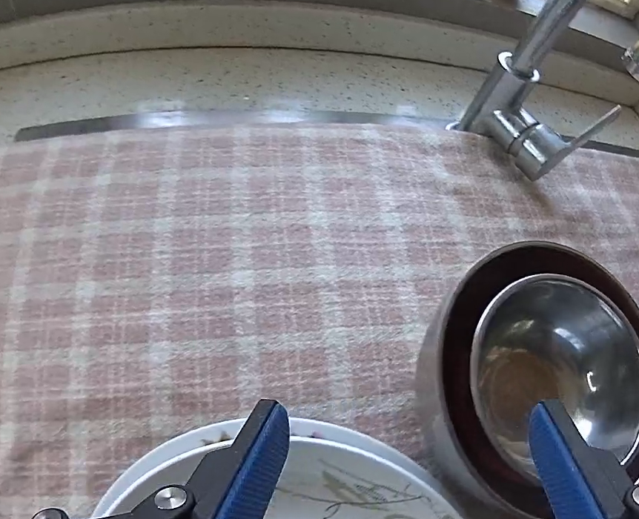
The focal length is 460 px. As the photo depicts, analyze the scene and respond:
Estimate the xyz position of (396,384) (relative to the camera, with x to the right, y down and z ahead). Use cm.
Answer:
(4.2, 6.9, 24.3)

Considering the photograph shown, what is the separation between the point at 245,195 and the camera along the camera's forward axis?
28.9 centimetres

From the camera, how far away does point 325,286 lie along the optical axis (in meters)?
0.264

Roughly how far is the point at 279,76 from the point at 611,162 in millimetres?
342

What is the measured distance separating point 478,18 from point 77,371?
473 mm

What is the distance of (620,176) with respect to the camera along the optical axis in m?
0.383

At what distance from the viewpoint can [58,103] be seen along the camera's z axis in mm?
344

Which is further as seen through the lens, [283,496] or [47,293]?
[47,293]

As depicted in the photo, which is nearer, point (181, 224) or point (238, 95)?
point (181, 224)

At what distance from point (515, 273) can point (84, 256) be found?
242 mm

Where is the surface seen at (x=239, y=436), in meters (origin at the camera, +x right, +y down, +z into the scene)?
(-0.020, 0.041, 0.101)

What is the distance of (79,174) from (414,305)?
239mm

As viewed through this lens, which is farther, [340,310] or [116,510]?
[340,310]

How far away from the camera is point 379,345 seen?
0.826 feet

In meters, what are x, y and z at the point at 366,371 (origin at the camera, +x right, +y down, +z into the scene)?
(0.025, 0.061, 0.242)

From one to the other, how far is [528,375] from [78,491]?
25.2cm

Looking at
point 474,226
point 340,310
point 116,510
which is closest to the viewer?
point 116,510

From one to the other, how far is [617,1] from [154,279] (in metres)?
0.695

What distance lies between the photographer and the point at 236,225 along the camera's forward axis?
0.906ft

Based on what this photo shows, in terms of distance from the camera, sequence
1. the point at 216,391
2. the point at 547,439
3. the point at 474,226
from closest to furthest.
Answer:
1. the point at 547,439
2. the point at 216,391
3. the point at 474,226

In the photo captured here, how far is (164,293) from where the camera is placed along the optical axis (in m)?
0.247

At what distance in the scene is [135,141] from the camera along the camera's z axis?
0.300m

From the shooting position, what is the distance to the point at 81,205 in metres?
0.266
